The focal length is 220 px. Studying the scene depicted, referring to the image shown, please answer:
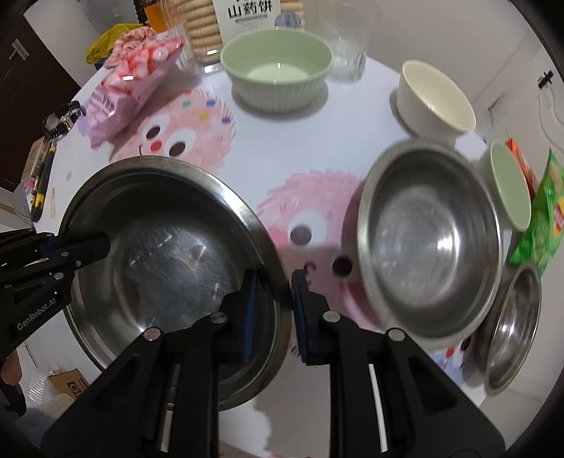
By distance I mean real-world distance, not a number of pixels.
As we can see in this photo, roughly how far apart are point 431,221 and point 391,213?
0.054m

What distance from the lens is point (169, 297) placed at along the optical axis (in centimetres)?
15.2

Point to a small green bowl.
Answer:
[510, 186]

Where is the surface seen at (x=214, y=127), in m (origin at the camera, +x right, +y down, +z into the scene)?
(-0.064, -0.102, 0.215)

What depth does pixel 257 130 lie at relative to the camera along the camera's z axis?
213mm

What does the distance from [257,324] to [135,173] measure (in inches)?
4.65

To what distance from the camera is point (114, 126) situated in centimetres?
18.4

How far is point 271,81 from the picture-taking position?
15.5 cm

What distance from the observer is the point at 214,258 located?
0.153 meters

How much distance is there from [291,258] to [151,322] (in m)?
0.132

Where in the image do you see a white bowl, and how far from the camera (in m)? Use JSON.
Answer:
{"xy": [437, 102], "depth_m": 0.205}

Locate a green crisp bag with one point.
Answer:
(539, 218)

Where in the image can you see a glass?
[347, 53]

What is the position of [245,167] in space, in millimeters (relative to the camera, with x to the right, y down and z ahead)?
(-26, -52, 203)

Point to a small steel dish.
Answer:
[510,327]

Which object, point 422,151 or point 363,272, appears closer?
point 363,272

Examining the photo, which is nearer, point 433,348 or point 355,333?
point 355,333

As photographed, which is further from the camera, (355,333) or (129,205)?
(129,205)

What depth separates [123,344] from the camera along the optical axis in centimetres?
13.0

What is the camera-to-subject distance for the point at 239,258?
139mm

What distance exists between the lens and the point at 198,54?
21.7 cm

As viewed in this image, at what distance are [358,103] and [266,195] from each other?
0.164 metres
